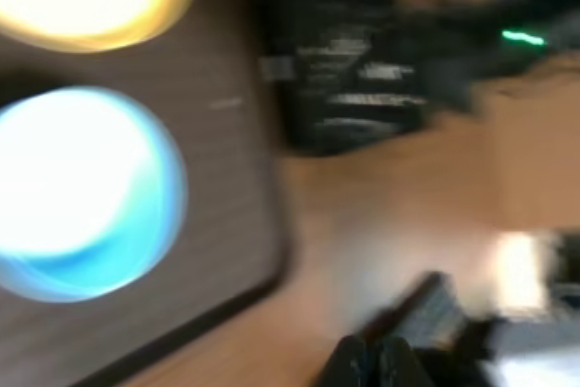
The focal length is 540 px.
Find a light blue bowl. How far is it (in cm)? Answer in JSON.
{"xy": [71, 131], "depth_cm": 34.0}
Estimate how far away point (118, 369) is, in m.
0.362
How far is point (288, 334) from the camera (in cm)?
50.6
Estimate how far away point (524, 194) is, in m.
1.004
